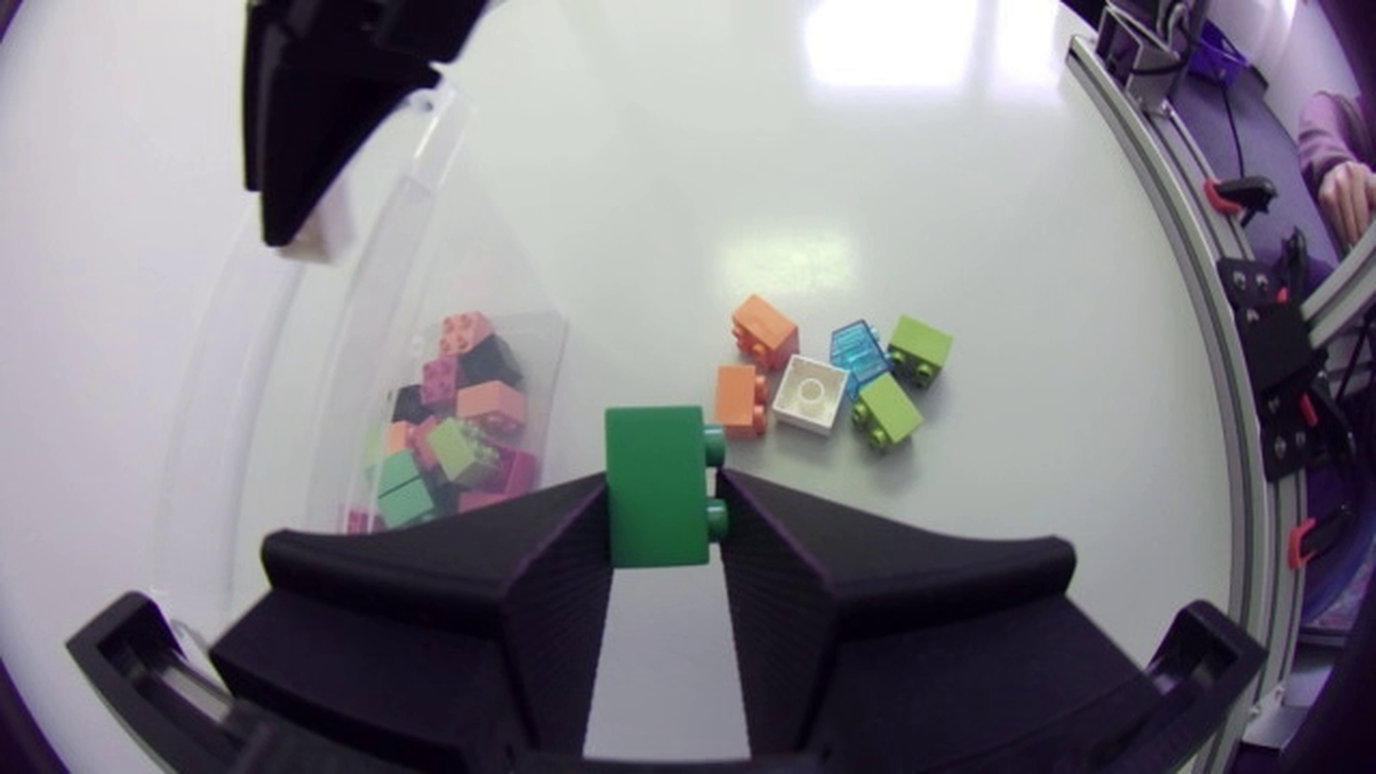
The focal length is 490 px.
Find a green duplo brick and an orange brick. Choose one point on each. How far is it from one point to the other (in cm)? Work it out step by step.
Green duplo brick: pixel (919, 345), depth ≈ 22.4 cm
Orange brick: pixel (742, 390), depth ≈ 24.0 cm
Gap across the image ≈ 9.3 cm
Depth gap = 24.0 - 22.4 = 1.6 cm
Total distance = sqrt(gap across the image^2 + depth gap^2) = sqrt(9.3^2 + 1.6^2) = 9.4 cm
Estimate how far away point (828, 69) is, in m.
0.367
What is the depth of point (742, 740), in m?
0.192
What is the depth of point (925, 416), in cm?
23.7
